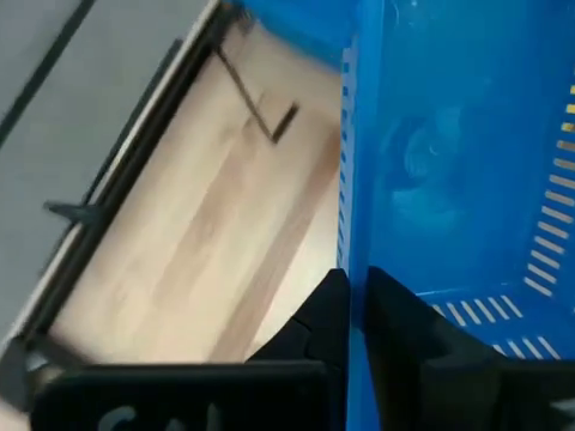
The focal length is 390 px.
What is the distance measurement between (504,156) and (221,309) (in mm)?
334

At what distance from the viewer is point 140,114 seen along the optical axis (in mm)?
495

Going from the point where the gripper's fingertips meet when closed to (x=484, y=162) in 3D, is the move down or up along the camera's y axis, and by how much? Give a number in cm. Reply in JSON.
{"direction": "up", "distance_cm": 4.5}

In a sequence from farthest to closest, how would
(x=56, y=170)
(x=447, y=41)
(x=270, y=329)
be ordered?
(x=56, y=170) → (x=270, y=329) → (x=447, y=41)

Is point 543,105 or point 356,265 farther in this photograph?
point 543,105

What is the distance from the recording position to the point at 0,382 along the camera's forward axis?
0.467m

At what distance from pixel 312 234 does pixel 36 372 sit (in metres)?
0.355

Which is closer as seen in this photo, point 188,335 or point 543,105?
point 543,105

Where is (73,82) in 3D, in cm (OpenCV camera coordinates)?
(-86.6, -54.3, 163.2)

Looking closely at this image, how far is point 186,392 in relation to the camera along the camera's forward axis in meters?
0.036

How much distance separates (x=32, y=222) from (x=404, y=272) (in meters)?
1.662

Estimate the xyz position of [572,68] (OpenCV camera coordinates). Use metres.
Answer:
(0.127, -0.066, 0.164)

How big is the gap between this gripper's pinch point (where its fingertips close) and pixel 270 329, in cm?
31.9

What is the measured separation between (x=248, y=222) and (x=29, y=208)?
1427mm

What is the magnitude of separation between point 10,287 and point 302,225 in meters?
1.471

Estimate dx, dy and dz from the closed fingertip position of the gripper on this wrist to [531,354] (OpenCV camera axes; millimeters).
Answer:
(87, 40, 49)

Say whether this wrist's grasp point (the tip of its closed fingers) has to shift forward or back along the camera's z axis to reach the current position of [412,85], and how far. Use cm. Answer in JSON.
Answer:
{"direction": "forward", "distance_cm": 5.1}

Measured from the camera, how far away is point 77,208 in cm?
48.2

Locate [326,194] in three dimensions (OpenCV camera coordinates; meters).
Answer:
(0.044, -0.023, 0.433)

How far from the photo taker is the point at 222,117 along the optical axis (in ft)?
1.618

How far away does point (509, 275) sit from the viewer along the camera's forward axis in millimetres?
194

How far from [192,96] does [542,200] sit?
43.7 cm

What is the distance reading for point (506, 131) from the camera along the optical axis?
0.170 metres

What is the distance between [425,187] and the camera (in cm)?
17.4

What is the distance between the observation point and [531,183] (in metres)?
0.180

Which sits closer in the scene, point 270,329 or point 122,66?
point 270,329

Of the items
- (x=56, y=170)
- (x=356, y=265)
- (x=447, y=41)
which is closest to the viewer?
(x=356, y=265)
